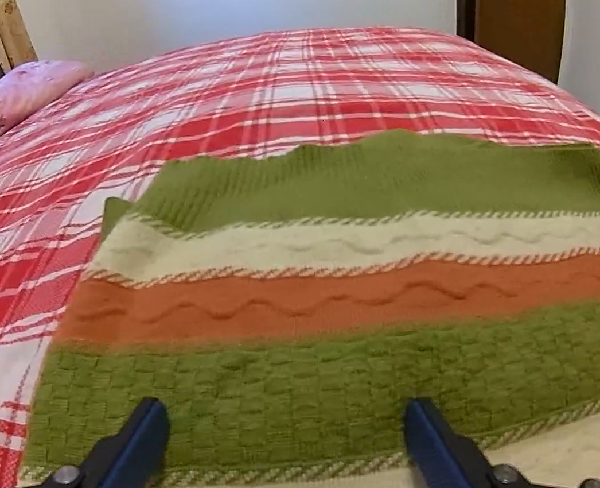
Estimate depth: the pink pillow located at 23,89. [cm]

Approx. 88.8 cm

From the camera, how far is the red plaid bed located at 236,89, in cm?

Approx. 44.6 cm

I'd like to know the distance between the striped knit sweater located at 350,318 and the red plaid bed located at 236,89. [cm]

Approx. 41.1 cm

the depth at the striped knit sweater located at 350,318, in cm?

Approx. 13.1 cm

Is the spot at 295,194 farther from the camera than the spot at 541,139, or is it the other way around?

The spot at 541,139

Which is nearer in depth, the spot at 26,320 or the spot at 240,433?

The spot at 240,433

Tell me if the spot at 97,265 is farther away than the spot at 109,361.

Yes

Depth reading at the spot at 167,327, in cm?

Approx. 13.3 cm

